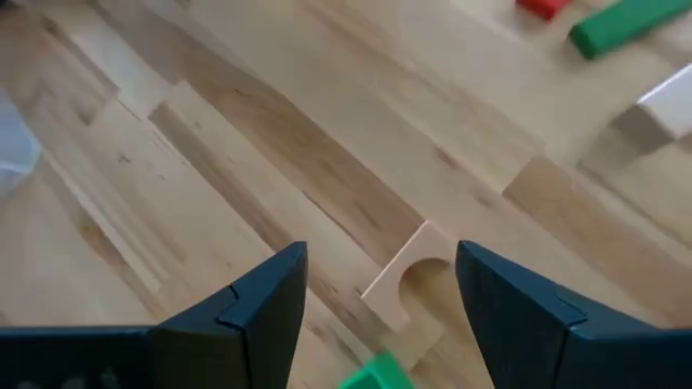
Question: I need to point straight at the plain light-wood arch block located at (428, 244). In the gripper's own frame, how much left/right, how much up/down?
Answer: 34 mm to the right / 45 mm down

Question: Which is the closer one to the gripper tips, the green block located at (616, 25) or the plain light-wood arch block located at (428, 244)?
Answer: plain light-wood arch block

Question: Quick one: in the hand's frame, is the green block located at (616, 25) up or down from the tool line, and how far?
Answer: 79 mm up

